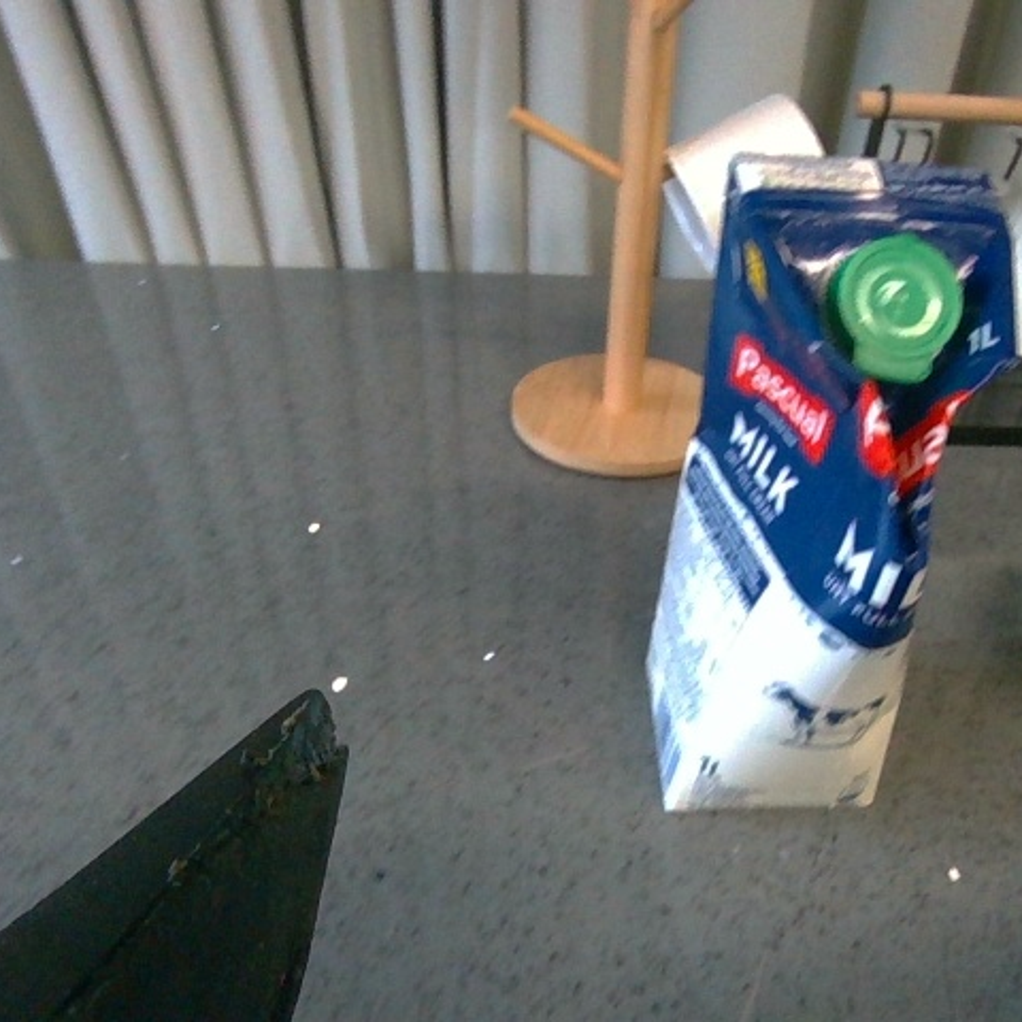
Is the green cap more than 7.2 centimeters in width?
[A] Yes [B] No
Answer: B
